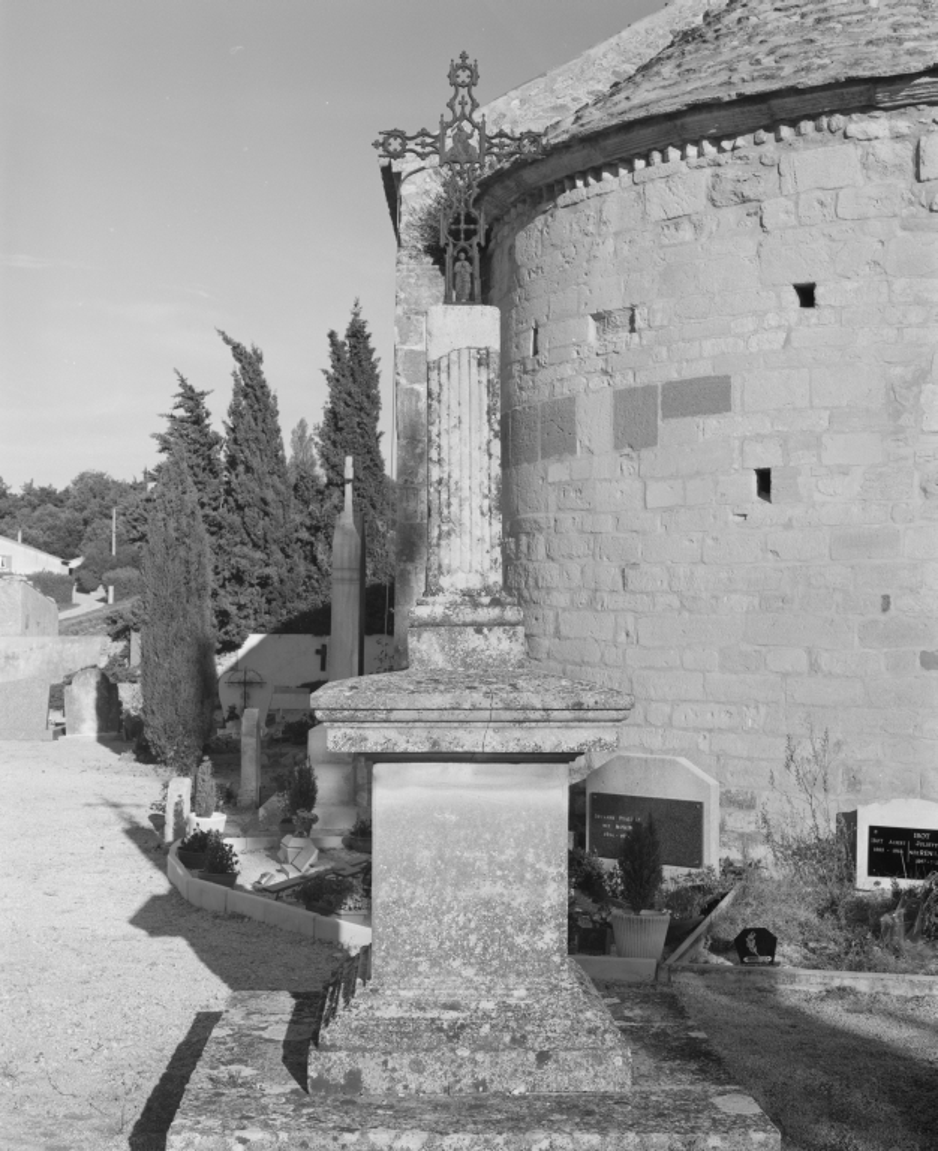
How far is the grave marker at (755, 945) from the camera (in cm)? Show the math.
Opposite edges: (733, 944), (777, 944)
Physical span parallel to the image plane ≈ 25.7 cm
Span in pixels = 777 - 733 = 44 px
Focal length ≈ 1260 px
Distance from the camera = focal length · physical span / span in pixels = 1260 · 25.7 / 44 = 736.0 cm
